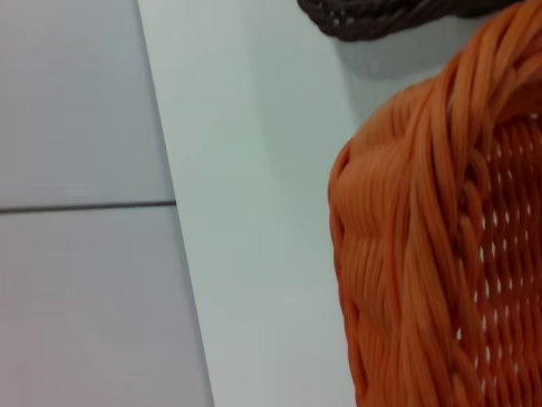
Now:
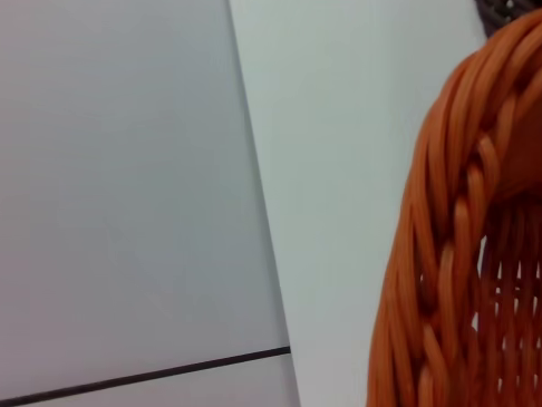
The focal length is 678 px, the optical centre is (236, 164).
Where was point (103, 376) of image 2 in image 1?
[26, 204]
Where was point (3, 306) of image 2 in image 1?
out of view
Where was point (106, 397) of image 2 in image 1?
[29, 219]
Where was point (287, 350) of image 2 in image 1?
[173, 203]
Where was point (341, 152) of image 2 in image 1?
[209, 45]
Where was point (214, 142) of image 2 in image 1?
[111, 42]
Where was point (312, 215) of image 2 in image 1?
[190, 97]
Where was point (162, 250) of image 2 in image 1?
[70, 120]
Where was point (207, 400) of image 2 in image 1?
[109, 231]
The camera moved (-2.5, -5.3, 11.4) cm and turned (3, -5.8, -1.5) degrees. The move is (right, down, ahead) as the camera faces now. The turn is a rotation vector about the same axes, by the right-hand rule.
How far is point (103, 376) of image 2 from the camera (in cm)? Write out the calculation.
Same point in image 1: (26, 204)
Lens distortion: small
With the camera's turn undone = (26, 204) rotated by (-3, 5.8, 1.5) degrees = (97, 234)
Parallax in y = 234 - 376 = -142 px
Pixels from centre = 234 - 164 = 70 px
Depth = (focal length × move down - pixels from centre × move ahead) / parallax = (678 × (-5.3) - 70 × 11.4) / (-142) = (-3593.4 - 798) / (-142) = -4391.4 / (-142) = 30.9 cm
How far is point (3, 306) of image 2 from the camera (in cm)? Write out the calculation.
Same point in image 1: out of view, so can't triangulate
Depth ≈ 28.9 cm
